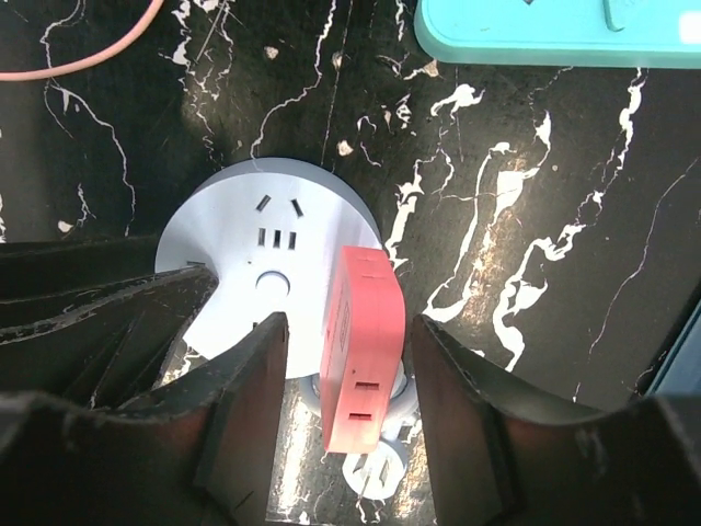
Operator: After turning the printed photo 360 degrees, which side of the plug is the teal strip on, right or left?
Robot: right
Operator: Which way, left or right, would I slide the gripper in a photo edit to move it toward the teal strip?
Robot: right
